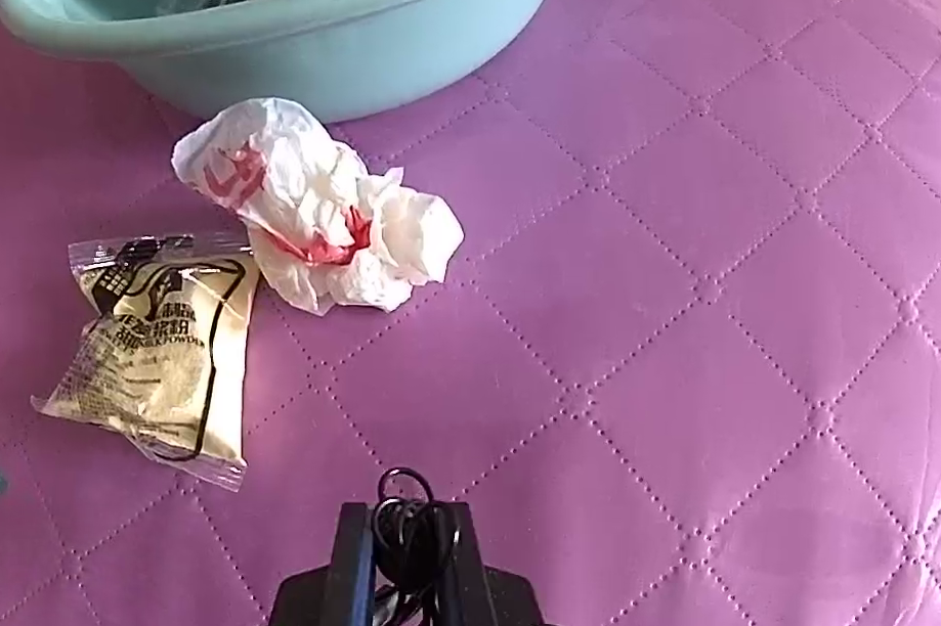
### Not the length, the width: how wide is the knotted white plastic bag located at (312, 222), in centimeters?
4.9

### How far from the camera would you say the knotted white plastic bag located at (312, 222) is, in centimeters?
18.2

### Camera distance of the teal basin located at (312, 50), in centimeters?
17.7

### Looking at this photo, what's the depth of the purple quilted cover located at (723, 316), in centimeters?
19.0

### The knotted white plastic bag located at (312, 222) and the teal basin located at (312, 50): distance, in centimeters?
5.5

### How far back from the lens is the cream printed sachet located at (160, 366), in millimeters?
194

